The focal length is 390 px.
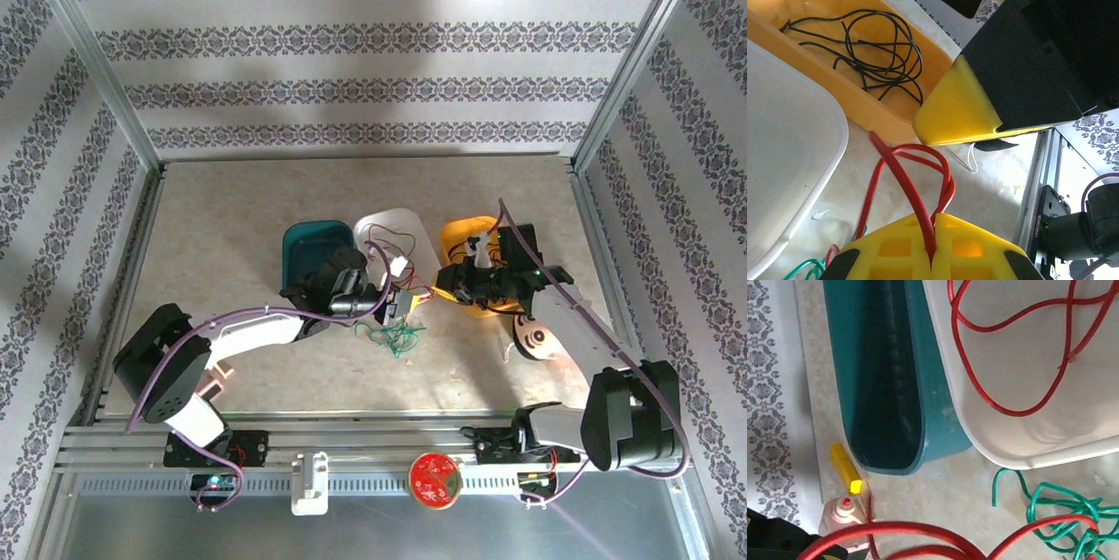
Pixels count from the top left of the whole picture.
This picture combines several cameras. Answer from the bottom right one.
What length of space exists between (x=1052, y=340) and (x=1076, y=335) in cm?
1.6

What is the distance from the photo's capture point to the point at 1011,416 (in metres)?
0.223

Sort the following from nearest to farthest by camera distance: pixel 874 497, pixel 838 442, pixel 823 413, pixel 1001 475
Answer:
pixel 1001 475, pixel 874 497, pixel 838 442, pixel 823 413

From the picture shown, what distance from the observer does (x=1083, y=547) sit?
22.6 cm

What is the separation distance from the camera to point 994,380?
236 mm

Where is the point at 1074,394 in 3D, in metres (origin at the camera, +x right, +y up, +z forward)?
(0.084, 0.015, 0.228)

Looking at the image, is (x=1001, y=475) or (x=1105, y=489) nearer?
(x=1105, y=489)

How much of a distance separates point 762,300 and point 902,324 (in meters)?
0.475

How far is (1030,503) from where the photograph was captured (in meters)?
0.265

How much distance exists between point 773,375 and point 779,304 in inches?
5.33

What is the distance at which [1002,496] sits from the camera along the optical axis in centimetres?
30.0

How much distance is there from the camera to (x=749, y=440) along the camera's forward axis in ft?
2.451

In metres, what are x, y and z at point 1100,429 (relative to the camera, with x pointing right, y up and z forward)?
(0.096, -0.005, 0.218)

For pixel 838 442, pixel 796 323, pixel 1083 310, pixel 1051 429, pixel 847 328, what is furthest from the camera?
pixel 796 323

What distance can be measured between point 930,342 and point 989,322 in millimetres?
40

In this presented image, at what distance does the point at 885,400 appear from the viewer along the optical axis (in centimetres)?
40.7

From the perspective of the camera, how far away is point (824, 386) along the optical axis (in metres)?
0.650

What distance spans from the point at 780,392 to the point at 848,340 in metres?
0.435

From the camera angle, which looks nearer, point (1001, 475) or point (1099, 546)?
point (1099, 546)

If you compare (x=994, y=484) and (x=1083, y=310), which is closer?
(x=1083, y=310)

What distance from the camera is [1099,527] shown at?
0.225 metres

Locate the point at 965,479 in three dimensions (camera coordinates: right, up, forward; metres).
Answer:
(0.029, -0.053, 0.340)
